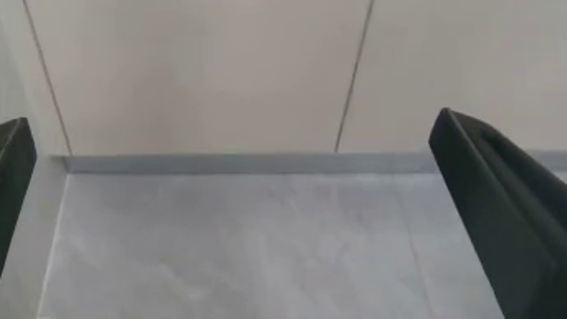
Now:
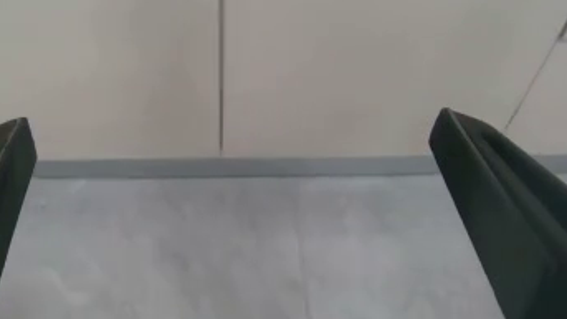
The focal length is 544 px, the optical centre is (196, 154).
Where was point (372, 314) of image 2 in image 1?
[492, 308]
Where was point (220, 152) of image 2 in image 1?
[336, 148]
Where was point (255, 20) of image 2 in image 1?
[400, 15]
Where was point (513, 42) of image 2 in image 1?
out of view
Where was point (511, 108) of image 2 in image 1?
out of view
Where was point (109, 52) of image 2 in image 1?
[250, 45]
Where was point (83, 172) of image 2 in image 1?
[185, 167]
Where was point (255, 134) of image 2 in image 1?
[373, 129]
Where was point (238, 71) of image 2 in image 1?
[372, 66]
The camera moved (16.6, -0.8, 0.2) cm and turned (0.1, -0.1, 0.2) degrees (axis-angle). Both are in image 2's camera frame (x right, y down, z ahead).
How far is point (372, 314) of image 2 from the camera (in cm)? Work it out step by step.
Same point in image 1: (492, 308)
Lens distortion: small
Without the rotation = (492, 308) rotated by (-0.1, 0.1, -0.2) degrees = (494, 308)
Shift in x = 494 − 372 = 122 px
Pixels from centre = 494 − 196 = 298 px
Depth = (focal length × move right − pixels from centre × move ahead) ÷ shift = (544 × 16.6 − 298 × 0.2) ÷ 122 = (9030.4 − 59.6) ÷ 122 = 8970.8 ÷ 122 = 73.5 cm
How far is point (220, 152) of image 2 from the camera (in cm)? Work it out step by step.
Same point in image 1: (336, 148)
Lens distortion: small
Without the rotation = (336, 148) rotated by (-0.1, 0.1, -0.2) degrees = (337, 148)
Shift in x = 337 − 220 = 117 px
Pixels from centre = 337 − 196 = 141 px
Depth = (focal length × move right − pixels from centre × move ahead) ÷ shift = (544 × 16.6 − 141 × 0.2) ÷ 117 = (9030.4 − 28.2) ÷ 117 = 9002.2 ÷ 117 = 76.9 cm
